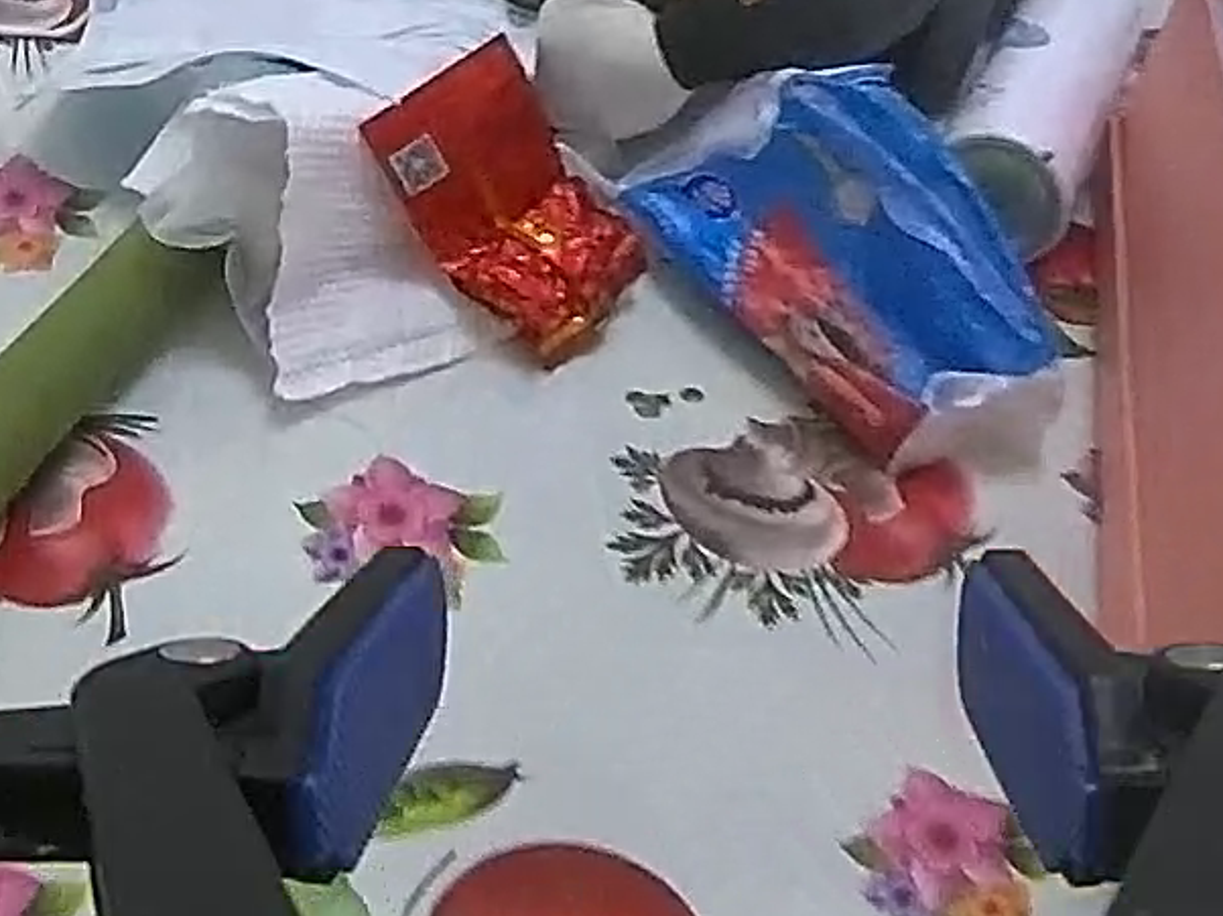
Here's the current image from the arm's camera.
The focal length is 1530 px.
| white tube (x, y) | 1045,92 |
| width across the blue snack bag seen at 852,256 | 3.5in |
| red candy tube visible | no |
